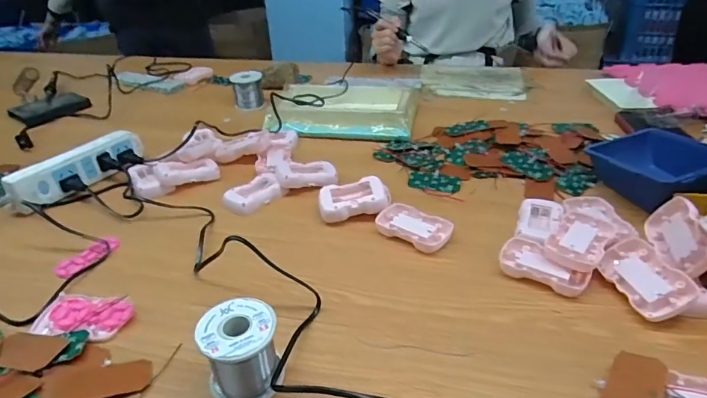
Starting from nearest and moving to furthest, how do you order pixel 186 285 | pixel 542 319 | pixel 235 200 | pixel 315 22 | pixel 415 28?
pixel 542 319
pixel 186 285
pixel 235 200
pixel 415 28
pixel 315 22

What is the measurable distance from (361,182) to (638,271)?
32.3cm

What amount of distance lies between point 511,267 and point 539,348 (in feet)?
0.32

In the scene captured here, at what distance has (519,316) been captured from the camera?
0.43 meters

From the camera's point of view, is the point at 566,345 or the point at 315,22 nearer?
the point at 566,345

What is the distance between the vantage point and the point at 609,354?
1.284 ft

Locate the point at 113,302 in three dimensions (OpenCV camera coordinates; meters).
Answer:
(-0.240, 0.104, 0.450)

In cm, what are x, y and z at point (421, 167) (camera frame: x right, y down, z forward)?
(10.1, -4.6, 67.1)

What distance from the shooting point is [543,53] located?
1080 mm

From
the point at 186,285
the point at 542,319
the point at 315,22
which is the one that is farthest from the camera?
the point at 315,22

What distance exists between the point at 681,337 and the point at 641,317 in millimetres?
34

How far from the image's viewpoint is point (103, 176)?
0.69 meters

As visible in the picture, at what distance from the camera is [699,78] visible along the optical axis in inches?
34.01

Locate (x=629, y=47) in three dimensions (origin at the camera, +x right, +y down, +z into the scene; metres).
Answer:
(1.220, -0.669, 1.984)

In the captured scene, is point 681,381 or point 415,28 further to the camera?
point 415,28

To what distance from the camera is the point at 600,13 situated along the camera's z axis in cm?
195.5

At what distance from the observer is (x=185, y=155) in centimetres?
68.6

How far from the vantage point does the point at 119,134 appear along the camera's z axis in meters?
0.70

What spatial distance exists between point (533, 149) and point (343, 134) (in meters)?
0.31

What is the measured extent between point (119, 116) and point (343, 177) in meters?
0.57

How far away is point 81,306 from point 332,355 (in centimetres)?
26.8

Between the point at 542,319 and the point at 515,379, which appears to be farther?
the point at 542,319

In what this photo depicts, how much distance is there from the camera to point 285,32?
2.44m
